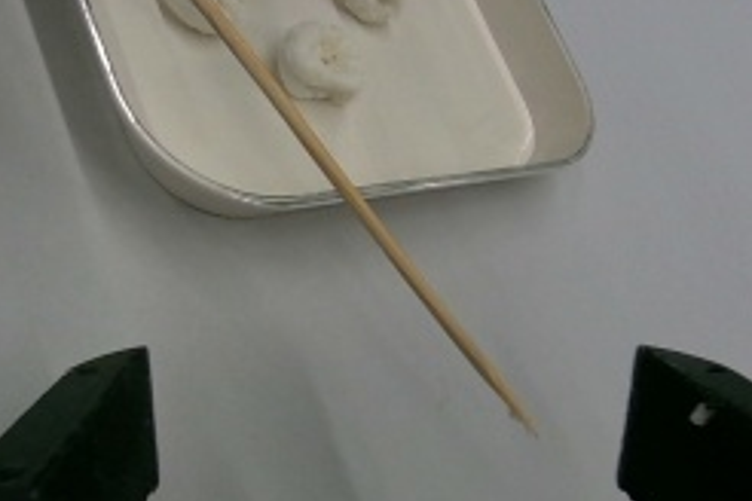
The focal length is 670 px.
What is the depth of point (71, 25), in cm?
15.0
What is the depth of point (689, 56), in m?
0.29
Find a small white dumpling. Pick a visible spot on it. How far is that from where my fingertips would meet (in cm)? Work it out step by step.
Where the fingertips would meet: at (381, 380), depth ≈ 11.2 cm
Small white dumpling: at (319, 59), depth ≈ 16.5 cm
Forward = object depth − fingertip depth = 16.5 − 11.2 = 5.3 cm
Right of the fingertips ≈ -1.1 cm
Down from the fingertips ≈ -7.7 cm
Total distance = √(forward² + right² + down²) = √(5.3² + (-1.1)² + (-7.7)²) = 9.4 cm
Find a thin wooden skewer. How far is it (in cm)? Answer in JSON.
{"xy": [472, 349], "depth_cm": 16.4}
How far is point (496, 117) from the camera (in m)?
0.21
